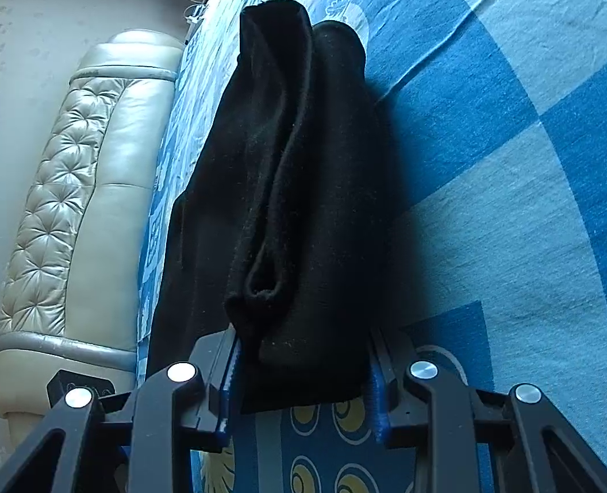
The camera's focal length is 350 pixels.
### How far does the camera sit from the padded cream headboard at (88, 199)?
43.9 inches

### Compute the depth of the bedsheet at (559, 119) in camera coordinates.
3.1 inches

### How far away from the viewer does the pants at (295, 188) sit?
4.1 inches

### Tell me how far into the scene the spot at pixel (47, 136) sits, measured from the camera.
51.6 inches

### If I'm looking through this camera, how far away is the spot at pixel (92, 224)?
42.6 inches

### Estimate depth: the spot at pixel (472, 360).
3.9 inches

